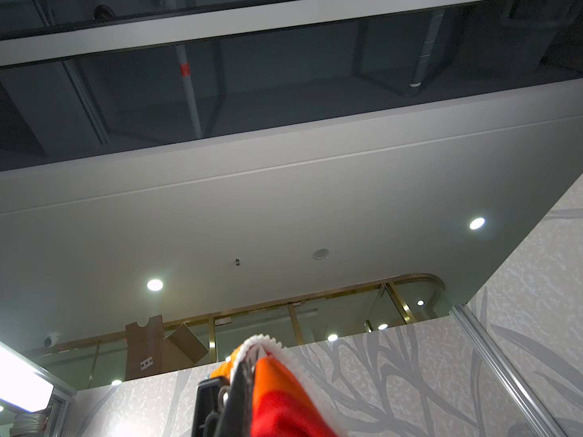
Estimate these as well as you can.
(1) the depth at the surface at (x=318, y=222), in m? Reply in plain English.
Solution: The estimated depth of the surface at (x=318, y=222) from the camera is 2.09m.
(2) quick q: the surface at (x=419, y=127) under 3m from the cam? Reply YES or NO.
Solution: YES
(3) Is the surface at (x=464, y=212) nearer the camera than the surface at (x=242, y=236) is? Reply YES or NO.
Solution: NO
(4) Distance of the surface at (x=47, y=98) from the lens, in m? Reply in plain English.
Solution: As far as I can tell, the surface at (x=47, y=98) is 1.35m from the camera.
